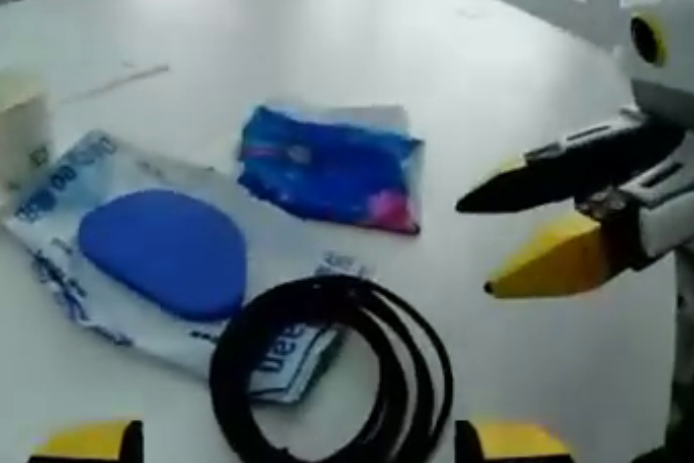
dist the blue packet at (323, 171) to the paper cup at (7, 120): 21.7 cm
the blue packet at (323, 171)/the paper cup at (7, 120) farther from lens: the blue packet
